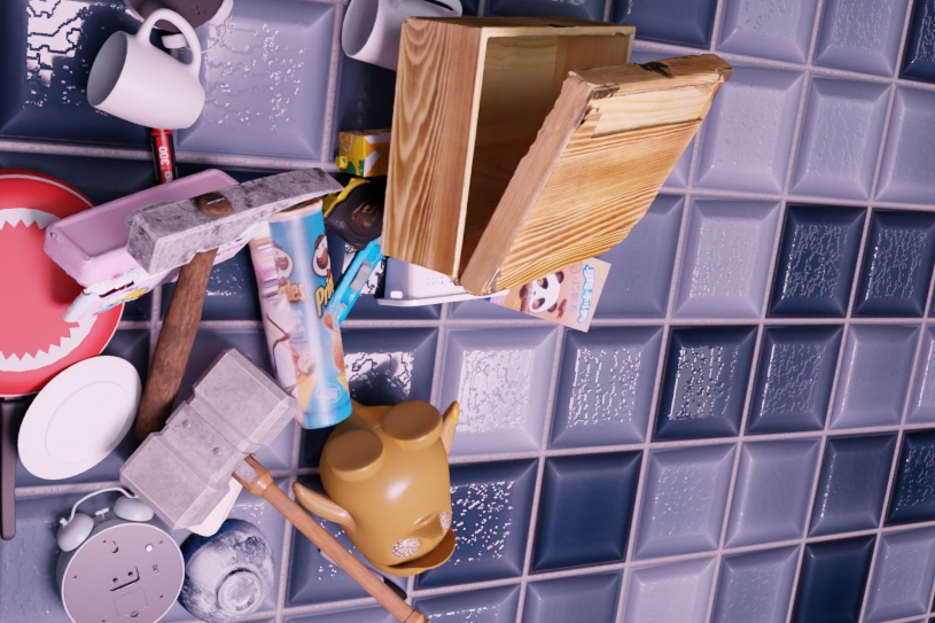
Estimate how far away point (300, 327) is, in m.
1.024
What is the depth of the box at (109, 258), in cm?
95.9
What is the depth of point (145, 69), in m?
0.914
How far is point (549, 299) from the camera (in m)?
1.200
